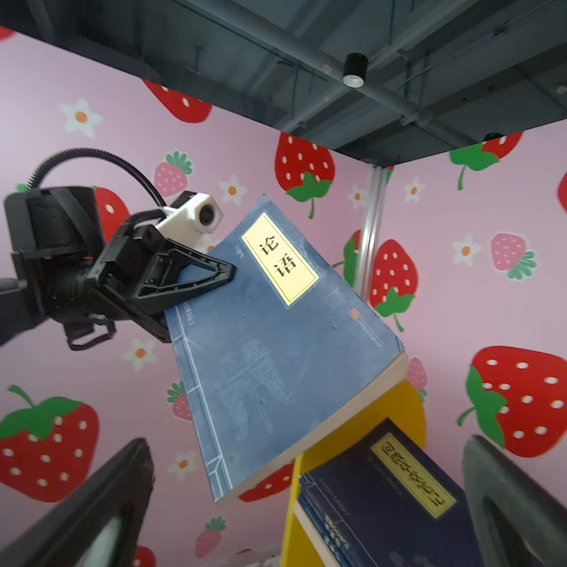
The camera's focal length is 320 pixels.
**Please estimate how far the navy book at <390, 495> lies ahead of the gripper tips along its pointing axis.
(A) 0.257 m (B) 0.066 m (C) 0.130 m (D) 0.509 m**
C

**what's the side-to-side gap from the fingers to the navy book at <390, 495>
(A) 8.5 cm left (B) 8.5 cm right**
B

